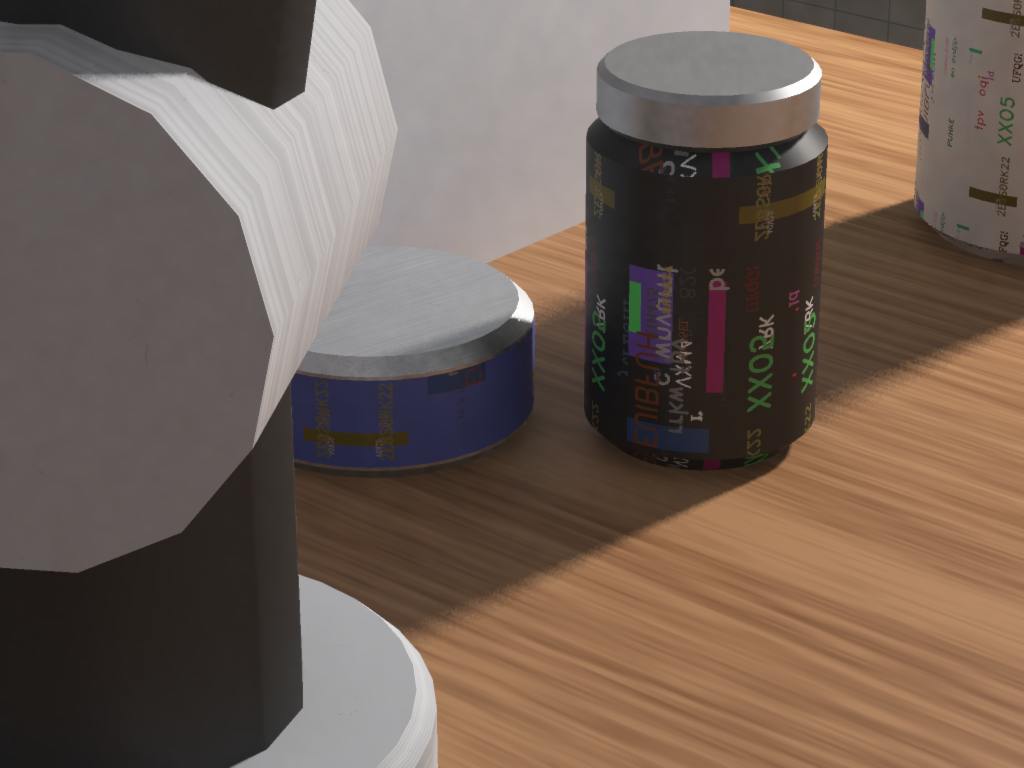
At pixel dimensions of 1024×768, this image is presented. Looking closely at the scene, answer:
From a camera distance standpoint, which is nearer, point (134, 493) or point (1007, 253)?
point (134, 493)

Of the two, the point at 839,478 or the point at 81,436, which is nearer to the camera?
the point at 81,436

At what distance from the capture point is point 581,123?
0.86 metres

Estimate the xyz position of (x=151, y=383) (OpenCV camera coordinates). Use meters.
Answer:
(-0.061, 0.000, 0.452)

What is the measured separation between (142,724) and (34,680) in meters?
0.02

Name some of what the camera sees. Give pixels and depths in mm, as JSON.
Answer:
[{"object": "jar", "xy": [704, 248], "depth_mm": 679}]

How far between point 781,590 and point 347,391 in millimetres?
125

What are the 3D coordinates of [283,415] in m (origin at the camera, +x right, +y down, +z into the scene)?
(-0.043, 0.006, 0.507)

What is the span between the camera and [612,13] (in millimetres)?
858

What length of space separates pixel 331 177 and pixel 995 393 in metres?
0.32

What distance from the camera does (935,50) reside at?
32.94 inches

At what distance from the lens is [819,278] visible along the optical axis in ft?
2.32

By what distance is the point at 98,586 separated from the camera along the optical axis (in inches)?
19.29

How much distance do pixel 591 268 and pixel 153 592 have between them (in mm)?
238

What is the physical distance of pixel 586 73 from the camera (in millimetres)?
856

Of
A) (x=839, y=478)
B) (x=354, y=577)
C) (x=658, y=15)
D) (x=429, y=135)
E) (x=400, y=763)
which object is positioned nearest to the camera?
(x=400, y=763)

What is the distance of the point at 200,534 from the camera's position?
1.621 feet

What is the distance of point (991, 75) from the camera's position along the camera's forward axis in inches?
32.14
